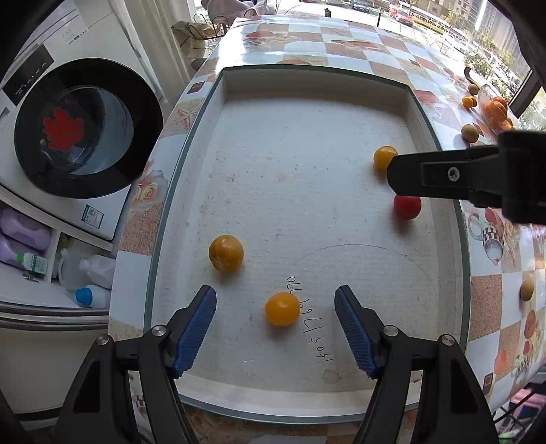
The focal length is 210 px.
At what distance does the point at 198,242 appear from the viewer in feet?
0.488

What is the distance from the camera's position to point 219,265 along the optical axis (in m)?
0.127

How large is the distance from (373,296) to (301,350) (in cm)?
6.0

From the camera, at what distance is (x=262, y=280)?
13.7cm

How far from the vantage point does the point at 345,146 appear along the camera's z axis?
0.166 meters

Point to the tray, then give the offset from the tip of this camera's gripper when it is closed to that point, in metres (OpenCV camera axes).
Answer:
[317,80], offset (0.046, -0.198, 0.048)

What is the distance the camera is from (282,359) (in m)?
0.121

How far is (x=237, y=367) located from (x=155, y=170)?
0.615ft

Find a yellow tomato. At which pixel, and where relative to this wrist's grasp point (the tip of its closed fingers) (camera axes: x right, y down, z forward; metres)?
(282,308), offset (0.005, 0.008, -0.015)

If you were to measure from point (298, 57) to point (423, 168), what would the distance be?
27.8 cm

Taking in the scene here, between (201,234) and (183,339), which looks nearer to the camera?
(183,339)

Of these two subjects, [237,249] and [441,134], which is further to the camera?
[441,134]

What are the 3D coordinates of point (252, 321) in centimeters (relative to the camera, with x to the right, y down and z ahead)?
(-1.5, 5.7, 12.9)

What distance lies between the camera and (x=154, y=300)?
112 millimetres

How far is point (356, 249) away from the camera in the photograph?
13.9 cm

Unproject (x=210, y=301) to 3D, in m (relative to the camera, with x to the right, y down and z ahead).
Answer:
(-0.035, 0.037, 0.107)

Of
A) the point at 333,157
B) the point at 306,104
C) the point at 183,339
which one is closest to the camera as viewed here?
the point at 183,339

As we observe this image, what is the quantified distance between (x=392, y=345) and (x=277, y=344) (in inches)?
3.15

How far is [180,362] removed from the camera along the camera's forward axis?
2.46 inches
